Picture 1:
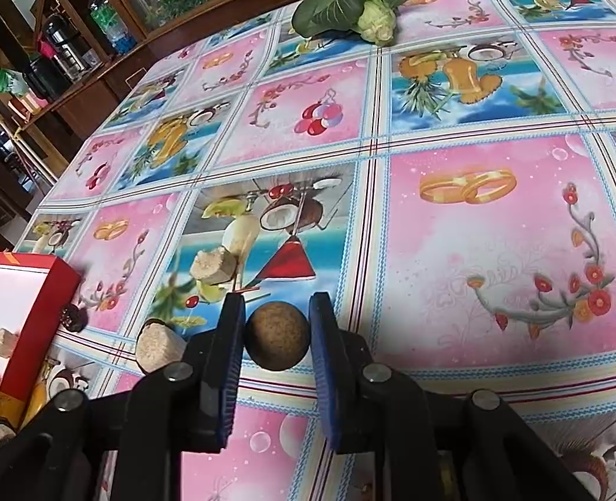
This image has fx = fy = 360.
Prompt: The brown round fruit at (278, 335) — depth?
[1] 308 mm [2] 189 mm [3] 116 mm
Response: [3] 116 mm

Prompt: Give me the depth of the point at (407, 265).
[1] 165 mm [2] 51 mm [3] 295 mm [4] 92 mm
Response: [1] 165 mm

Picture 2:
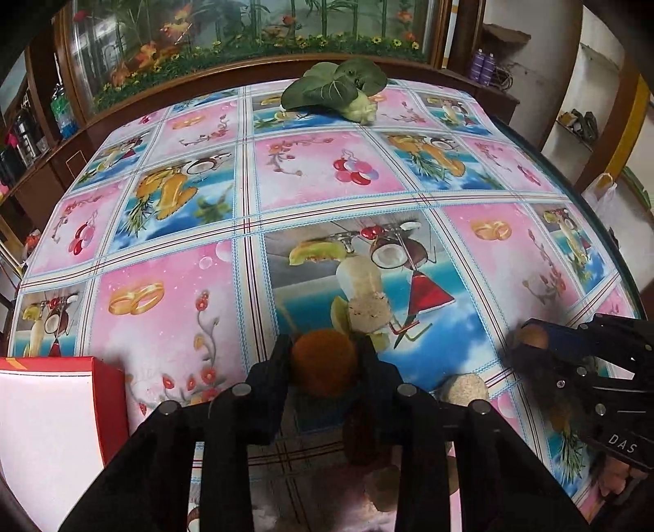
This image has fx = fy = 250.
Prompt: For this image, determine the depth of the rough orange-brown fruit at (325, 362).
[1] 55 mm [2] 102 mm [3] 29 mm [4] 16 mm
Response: [2] 102 mm

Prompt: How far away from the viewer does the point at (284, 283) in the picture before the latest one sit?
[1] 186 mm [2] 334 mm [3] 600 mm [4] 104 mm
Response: [1] 186 mm

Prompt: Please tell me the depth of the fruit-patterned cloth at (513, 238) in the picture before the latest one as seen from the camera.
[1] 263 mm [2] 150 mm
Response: [2] 150 mm

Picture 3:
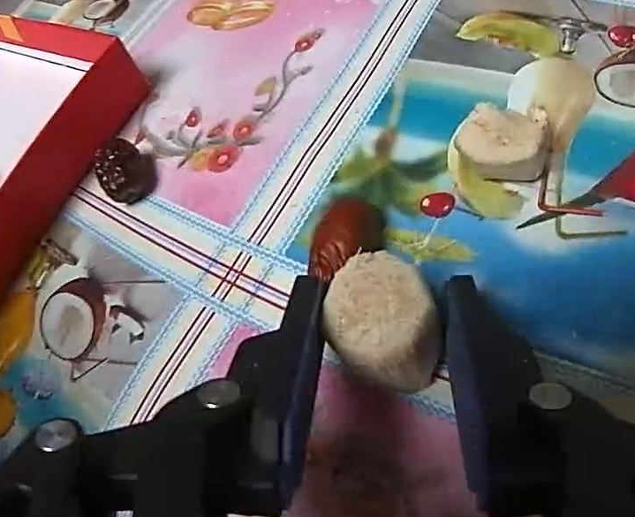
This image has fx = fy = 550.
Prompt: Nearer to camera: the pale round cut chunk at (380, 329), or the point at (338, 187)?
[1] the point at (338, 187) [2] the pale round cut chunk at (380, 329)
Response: [2] the pale round cut chunk at (380, 329)

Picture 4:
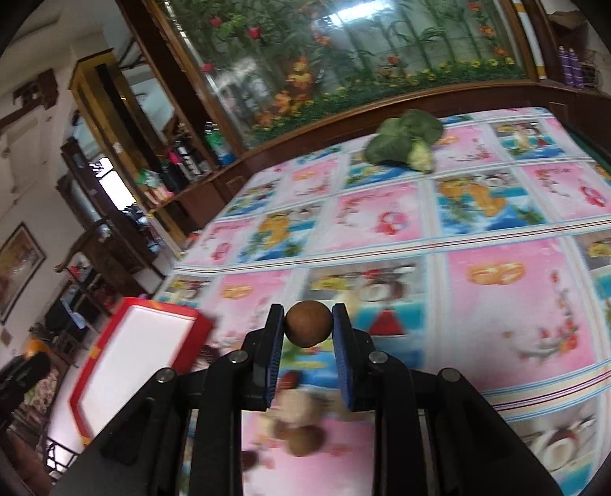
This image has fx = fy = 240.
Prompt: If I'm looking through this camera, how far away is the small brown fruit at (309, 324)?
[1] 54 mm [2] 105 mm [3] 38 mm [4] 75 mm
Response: [2] 105 mm

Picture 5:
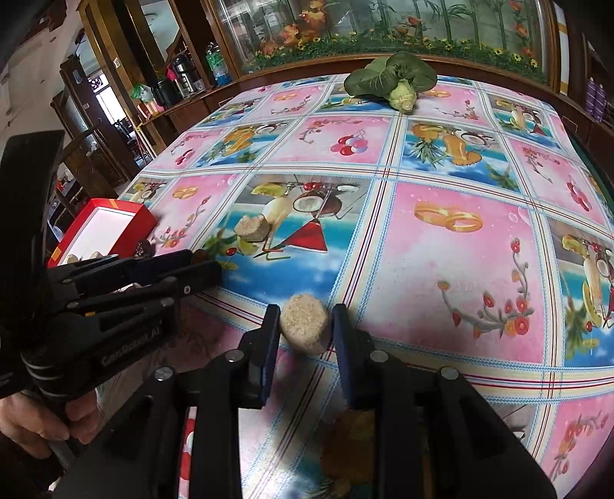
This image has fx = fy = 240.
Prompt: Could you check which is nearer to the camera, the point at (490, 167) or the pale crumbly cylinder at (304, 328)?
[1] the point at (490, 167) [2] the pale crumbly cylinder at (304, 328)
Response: [2] the pale crumbly cylinder at (304, 328)

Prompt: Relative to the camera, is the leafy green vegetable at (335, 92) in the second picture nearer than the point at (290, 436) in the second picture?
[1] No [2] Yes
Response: [1] No

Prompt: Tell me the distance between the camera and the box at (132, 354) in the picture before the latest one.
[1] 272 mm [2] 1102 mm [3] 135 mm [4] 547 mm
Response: [1] 272 mm

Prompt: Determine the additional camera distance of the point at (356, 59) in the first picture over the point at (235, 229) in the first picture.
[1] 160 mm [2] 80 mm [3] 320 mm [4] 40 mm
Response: [2] 80 mm

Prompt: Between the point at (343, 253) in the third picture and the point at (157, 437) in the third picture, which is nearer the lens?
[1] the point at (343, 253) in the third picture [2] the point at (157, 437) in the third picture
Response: [2] the point at (157, 437) in the third picture

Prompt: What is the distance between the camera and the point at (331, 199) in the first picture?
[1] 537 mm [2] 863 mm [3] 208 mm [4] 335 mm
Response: [3] 208 mm

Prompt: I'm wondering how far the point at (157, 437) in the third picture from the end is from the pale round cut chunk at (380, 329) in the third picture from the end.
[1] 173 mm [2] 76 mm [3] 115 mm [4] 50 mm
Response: [4] 50 mm

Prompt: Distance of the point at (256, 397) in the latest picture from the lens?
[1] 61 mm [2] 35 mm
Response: [1] 61 mm

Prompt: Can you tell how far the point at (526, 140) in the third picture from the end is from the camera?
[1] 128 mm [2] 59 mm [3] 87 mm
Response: [1] 128 mm

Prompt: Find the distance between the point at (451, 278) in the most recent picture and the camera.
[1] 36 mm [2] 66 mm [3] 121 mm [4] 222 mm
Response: [3] 121 mm

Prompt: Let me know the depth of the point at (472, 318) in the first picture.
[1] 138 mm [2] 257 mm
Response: [1] 138 mm

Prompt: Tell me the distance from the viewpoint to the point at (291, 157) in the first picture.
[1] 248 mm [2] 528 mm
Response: [1] 248 mm

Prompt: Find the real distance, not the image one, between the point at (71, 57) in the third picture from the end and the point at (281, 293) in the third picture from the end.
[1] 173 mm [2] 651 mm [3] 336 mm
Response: [1] 173 mm

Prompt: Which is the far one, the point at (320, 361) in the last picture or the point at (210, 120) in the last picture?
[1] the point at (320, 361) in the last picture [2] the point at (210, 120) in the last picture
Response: [2] the point at (210, 120) in the last picture

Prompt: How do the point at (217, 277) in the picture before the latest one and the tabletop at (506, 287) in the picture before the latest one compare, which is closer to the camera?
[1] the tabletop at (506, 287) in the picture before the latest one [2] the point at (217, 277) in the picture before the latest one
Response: [1] the tabletop at (506, 287) in the picture before the latest one

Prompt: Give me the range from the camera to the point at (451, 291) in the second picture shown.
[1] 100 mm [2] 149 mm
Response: [2] 149 mm

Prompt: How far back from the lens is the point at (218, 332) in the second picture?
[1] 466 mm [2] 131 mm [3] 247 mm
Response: [2] 131 mm

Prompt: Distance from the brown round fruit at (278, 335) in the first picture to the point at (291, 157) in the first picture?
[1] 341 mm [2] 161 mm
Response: [2] 161 mm

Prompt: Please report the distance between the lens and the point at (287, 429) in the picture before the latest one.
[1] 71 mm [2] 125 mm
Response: [2] 125 mm

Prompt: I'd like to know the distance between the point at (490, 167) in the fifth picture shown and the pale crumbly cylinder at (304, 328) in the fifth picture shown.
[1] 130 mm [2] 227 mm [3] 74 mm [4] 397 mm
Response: [2] 227 mm

